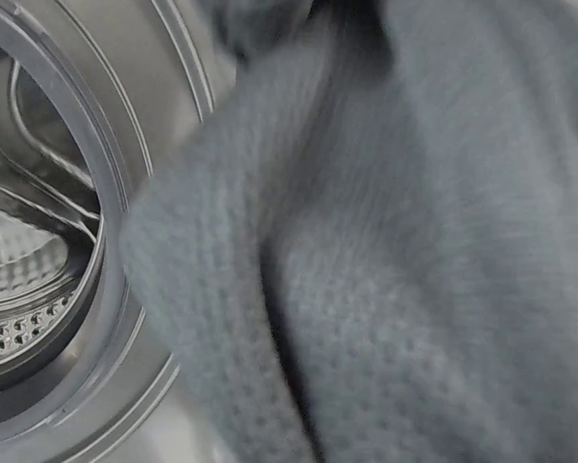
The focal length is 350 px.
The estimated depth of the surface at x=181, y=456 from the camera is 37 centimetres.
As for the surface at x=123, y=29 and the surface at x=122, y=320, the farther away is the surface at x=122, y=320.
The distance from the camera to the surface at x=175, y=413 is 34 centimetres.
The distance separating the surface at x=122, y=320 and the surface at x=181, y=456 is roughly 20 centimetres.
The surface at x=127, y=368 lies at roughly 30 centimetres from the camera.
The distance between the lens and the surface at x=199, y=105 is 24 centimetres.
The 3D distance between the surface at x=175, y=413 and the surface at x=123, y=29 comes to 33 centimetres.
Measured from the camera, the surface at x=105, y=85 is 21 centimetres away.
